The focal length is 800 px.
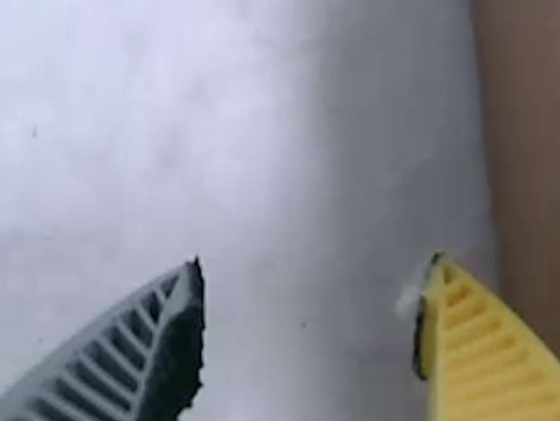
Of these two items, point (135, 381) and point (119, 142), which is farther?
point (119, 142)

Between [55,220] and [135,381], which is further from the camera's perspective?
[55,220]

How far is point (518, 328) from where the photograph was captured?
0.383 feet

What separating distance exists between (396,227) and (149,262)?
0.05 metres

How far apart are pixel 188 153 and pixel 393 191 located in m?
0.04

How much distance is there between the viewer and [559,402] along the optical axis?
100 millimetres

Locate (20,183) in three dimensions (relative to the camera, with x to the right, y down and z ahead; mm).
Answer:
(-51, -5, 157)

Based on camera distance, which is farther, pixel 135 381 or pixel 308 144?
pixel 308 144

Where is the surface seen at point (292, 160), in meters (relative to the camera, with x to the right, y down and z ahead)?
(0.002, -0.010, 0.160)

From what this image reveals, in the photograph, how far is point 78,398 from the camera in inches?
3.97

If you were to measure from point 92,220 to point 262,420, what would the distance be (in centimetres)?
5.1

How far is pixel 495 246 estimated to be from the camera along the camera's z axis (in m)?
0.16

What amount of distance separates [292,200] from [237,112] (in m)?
0.02

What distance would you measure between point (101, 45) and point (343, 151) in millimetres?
53

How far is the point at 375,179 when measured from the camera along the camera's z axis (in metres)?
0.16

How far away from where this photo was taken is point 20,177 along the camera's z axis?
157 millimetres

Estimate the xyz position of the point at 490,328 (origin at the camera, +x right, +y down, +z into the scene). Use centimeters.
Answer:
(3.0, 1.7, 11.7)

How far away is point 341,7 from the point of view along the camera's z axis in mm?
159

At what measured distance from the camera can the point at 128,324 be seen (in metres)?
0.12

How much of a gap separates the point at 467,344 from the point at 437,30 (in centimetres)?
7.2

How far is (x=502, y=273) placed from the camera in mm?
158
